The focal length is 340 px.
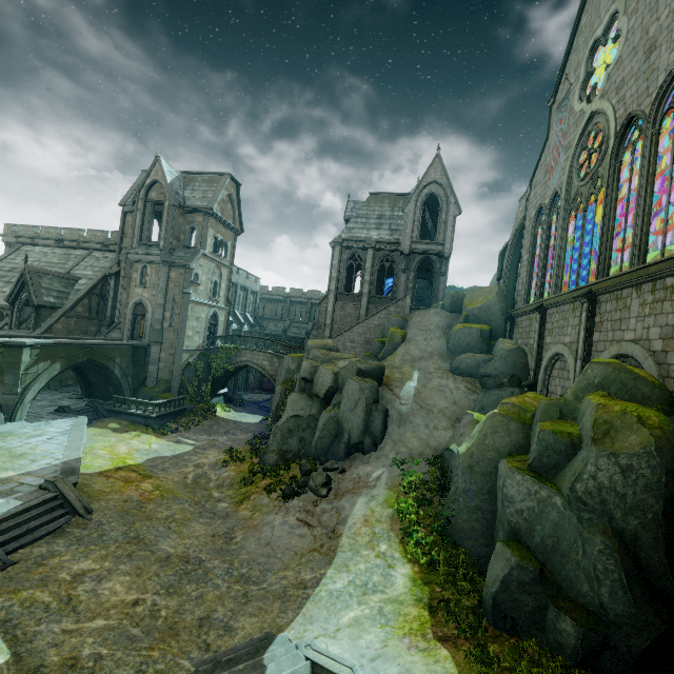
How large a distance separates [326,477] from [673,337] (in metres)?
13.7

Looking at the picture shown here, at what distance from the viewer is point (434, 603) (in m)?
9.83

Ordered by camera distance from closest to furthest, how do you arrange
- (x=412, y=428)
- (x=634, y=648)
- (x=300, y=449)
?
(x=634, y=648), (x=412, y=428), (x=300, y=449)

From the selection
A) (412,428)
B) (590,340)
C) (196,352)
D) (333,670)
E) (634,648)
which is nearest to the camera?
(333,670)

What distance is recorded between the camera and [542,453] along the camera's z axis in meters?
10.1

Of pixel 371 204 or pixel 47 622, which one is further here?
pixel 371 204

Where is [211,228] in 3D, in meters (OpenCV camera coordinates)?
(-12.16, -10.53, 32.56)

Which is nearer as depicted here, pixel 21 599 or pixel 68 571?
pixel 21 599

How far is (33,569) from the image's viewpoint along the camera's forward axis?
10.1 metres

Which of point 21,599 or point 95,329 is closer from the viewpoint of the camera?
point 21,599

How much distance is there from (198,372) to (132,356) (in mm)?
5531

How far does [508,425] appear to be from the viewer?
12.6 metres

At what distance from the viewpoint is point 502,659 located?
7.85 metres

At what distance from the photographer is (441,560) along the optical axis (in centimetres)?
1132

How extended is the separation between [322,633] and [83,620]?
6300 millimetres

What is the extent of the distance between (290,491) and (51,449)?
12.3 meters

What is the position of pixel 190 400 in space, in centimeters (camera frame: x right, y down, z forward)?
(-1326, 575, 3041)

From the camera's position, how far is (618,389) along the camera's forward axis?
412 inches

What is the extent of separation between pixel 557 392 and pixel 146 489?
68.4 feet

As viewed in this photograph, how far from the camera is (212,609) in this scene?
386 inches

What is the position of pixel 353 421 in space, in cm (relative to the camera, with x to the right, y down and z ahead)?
(85, 440, 1750)

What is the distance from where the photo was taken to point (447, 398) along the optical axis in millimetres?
19734

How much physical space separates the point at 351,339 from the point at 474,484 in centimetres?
2005
